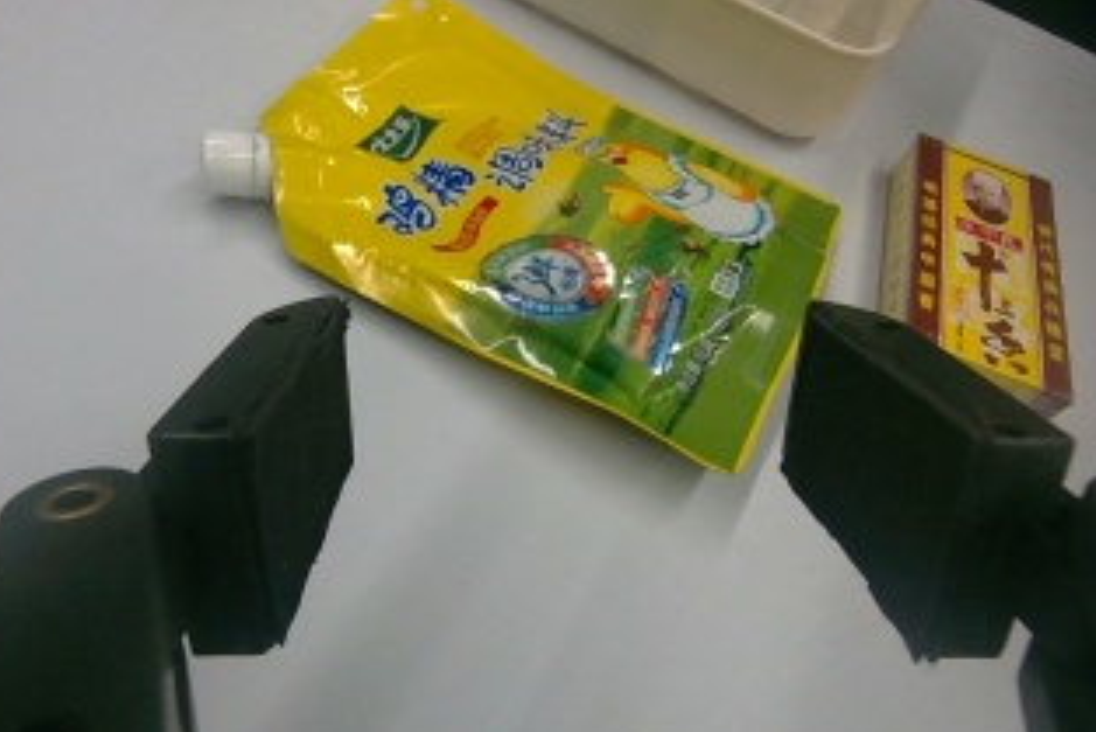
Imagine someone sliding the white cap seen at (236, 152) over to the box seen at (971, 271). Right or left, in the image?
right
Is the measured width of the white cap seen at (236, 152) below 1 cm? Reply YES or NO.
NO
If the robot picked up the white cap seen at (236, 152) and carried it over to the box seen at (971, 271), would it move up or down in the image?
down
